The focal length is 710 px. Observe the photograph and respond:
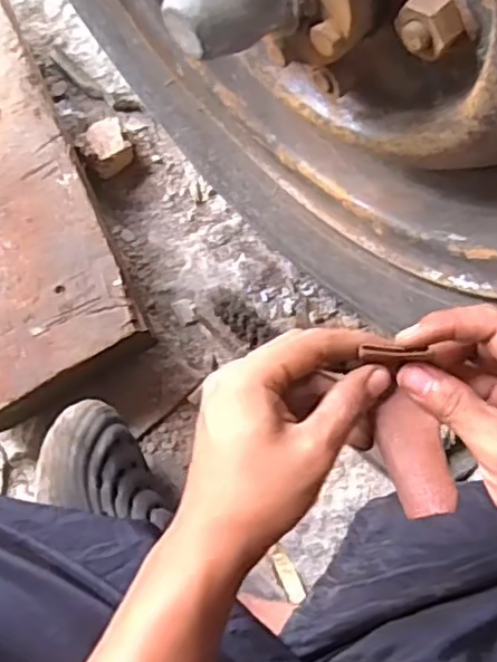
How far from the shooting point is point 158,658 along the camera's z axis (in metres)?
0.310

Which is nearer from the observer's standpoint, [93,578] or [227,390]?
[227,390]

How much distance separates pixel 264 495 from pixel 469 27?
0.763 feet

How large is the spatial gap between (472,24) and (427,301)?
0.214 meters

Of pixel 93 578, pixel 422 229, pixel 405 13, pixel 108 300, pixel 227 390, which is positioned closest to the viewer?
pixel 405 13

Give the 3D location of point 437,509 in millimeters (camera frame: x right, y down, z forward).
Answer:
(93, 88, 356)

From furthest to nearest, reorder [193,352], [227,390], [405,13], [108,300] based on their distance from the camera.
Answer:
[193,352], [108,300], [227,390], [405,13]

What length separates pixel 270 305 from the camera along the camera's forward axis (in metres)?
0.659

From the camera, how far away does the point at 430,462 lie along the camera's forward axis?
368 mm

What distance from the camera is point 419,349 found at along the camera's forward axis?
0.366 m

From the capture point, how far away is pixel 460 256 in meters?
0.444

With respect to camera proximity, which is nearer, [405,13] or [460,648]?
[405,13]

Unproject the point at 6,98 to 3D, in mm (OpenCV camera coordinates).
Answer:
(-212, -204, 609)

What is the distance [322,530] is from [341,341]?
26.9 cm

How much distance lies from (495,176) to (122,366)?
0.350 metres

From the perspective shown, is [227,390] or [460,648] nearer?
[227,390]

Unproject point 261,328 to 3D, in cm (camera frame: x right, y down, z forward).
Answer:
(1.1, -0.2, 58.9)

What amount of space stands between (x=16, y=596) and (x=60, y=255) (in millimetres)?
278

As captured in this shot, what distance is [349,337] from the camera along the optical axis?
372mm

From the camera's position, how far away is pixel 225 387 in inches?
13.98

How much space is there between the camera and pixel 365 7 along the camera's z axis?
0.323m

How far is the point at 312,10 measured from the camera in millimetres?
333

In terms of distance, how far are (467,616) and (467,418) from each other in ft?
0.438
